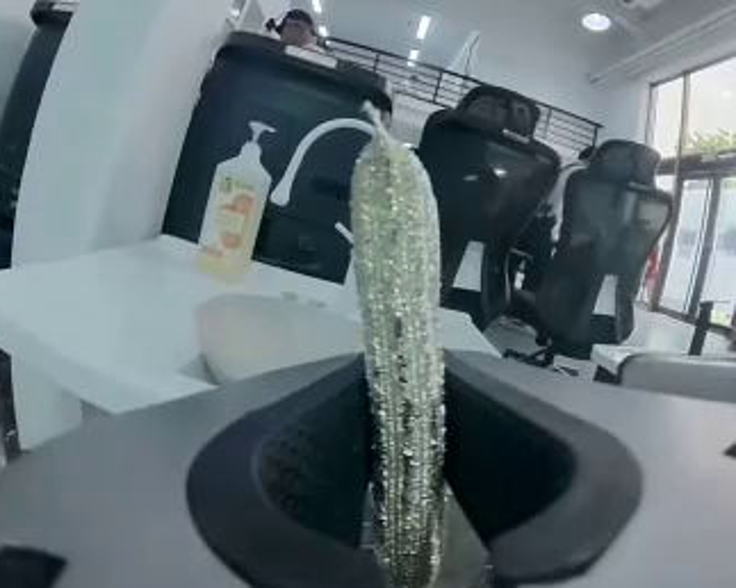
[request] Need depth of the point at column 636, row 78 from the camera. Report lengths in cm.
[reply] 427.4
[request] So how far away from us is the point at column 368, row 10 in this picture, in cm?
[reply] 421.9
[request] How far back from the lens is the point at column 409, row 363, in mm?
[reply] 87
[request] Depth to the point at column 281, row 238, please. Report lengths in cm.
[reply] 85.9
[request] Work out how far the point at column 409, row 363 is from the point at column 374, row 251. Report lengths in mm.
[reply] 29
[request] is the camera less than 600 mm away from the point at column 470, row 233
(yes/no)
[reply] No
